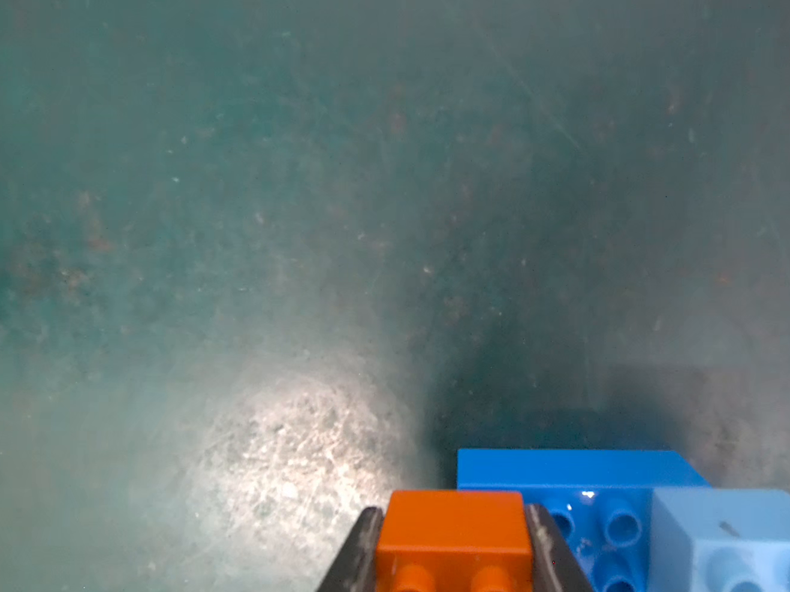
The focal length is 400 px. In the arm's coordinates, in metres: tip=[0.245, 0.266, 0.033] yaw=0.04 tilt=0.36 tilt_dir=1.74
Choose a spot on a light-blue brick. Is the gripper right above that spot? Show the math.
Light-blue brick: pixel (749, 549)
Going straight down, the gripper lands at: (440, 536)
Gap right in the image ≈ 0.062 m
Gap up in the image ≈ 0.008 m (as if seen from straight overhead; perspective puts the point's pixel below the landing spot)
Image right, in the arm's axes = (cos(yaw), sin(yaw)) = (cos(0.04), sin(0.04)) = (0.999, 0.040)
Image up, in the arm's axes = (-sin(yaw), cos(yaw)) = (-0.040, 0.999)
Move = gap right * image right + gap up * image up = 0.062 * (0.999, 0.040) + 0.008 * (-0.040, 0.999) = (0.062, 0.010) m
New position = tip + move = (0.245, 0.266) + (0.062, 0.010) = (0.307, 0.276) m
Distance to move = sqrt(0.062^2 + 0.010^2) = 0.063 m
Lined up (within 0.02 m)? 0.063 >= 0.02, so no
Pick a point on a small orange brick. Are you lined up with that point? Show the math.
Small orange brick: pixel (454, 549)
Going straight down, the gripper lands at: (440, 536)
Gap right in the image ≈ 0.003 m
Gap up in the image ≈ 0.012 m (as if seen from straight overhead; perspective puts the point's pixel below the landing spot)
Image right, in the arm's axes = (cos(yaw), sin(yaw)) = (cos(0.04), sin(0.04)) = (0.999, 0.040)
Image up, in the arm's axes = (-sin(yaw), cos(yaw)) = (-0.040, 0.999)
Move = gap right * image right + gap up * image up = 0.003 * (0.999, 0.040) + 0.012 * (-0.040, 0.999) = (0.003, 0.012) m
New position = tip + move = (0.245, 0.266) + (0.003, 0.012) = (0.248, 0.278) m
Distance to move = sqrt(0.003^2 + 0.012^2) = 0.012 m
Lined up (within 0.02 m)? 0.012 < 0.02, so yes
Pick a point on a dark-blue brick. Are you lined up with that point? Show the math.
Dark-blue brick: pixel (576, 472)
Going straight down, the gripper lands at: (440, 536)
Gap right in the image ≈ 0.034 m
Gap up in the image ≈ 0.011 m
Image right, in the arm's axes = (cos(yaw), sin(yaw)) = (cos(0.04), sin(0.04)) = (0.999, 0.040)
Image up, in the arm's axes = (-sin(yaw), cos(yaw)) = (-0.040, 0.999)
Move = gap right * image right + gap up * image up = 0.034 * (0.999, 0.040) + 0.011 * (-0.040, 0.999) = (0.034, 0.012) m
New position = tip + move = (0.245, 0.266) + (0.034, 0.012) = (0.279, 0.278) m
Distance to move = sqrt(0.034^2 + 0.012^2) = 0.036 m
Lined up (within 0.02 m)? 0.036 >= 0.02, so no
